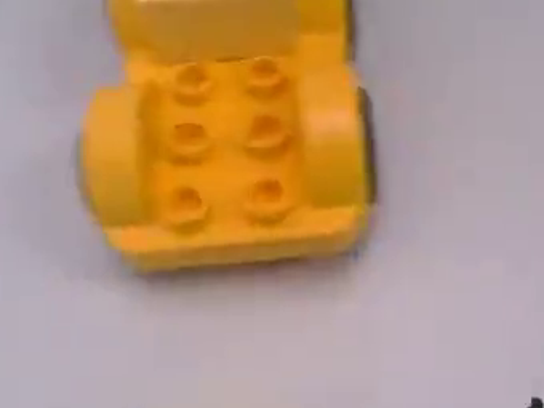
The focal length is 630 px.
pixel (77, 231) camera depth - 0.155 m
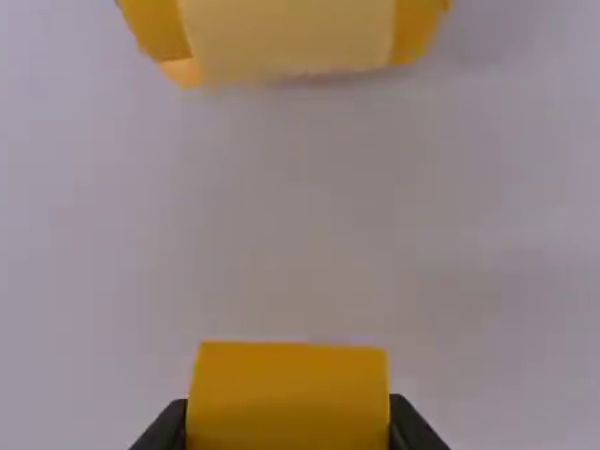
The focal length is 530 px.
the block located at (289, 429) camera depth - 0.080 m
